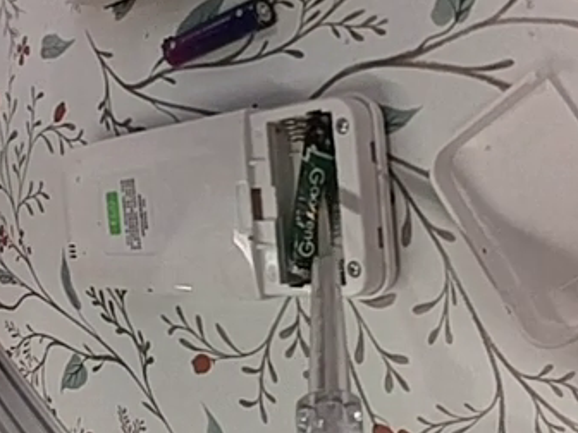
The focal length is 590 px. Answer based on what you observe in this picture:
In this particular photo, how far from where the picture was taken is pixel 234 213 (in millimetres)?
166

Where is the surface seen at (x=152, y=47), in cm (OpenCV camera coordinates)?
(-5.1, -6.3, 20.9)

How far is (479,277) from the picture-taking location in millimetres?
141

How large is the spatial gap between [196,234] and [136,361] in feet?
0.278

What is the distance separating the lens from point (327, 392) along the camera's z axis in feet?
0.332

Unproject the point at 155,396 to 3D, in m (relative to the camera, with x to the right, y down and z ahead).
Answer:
(-0.054, 0.072, 0.225)

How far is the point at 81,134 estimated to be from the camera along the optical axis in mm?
242

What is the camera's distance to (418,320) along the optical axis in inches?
5.97

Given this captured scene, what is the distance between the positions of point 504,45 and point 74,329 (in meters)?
0.220

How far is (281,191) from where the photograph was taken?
0.161 metres

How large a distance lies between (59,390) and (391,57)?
0.767ft

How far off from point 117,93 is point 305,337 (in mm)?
122

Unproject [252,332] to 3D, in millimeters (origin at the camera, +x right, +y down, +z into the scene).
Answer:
(-12, 38, 189)

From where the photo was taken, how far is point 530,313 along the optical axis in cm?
12.9

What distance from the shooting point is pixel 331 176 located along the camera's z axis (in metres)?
0.152

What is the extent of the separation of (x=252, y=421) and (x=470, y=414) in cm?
8.0

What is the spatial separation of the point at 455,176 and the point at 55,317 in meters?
0.210

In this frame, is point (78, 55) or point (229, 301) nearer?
point (229, 301)

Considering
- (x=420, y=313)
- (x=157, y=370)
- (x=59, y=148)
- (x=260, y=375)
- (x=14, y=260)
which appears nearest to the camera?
(x=420, y=313)

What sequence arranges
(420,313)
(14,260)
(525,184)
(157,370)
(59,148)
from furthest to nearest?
(14,260) > (59,148) > (157,370) > (420,313) > (525,184)

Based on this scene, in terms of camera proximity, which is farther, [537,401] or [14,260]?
[14,260]

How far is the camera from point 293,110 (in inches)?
6.07

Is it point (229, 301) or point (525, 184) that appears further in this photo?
point (229, 301)
